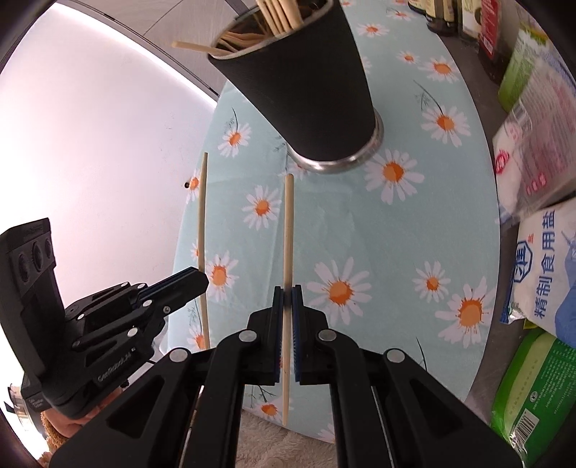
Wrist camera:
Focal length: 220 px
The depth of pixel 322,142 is 7.5 in.
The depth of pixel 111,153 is 36.5 in.
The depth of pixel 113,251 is 41.2 in.
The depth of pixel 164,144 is 49.2 in.
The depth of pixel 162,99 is 44.2 in.
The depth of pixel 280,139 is 10.7 in.
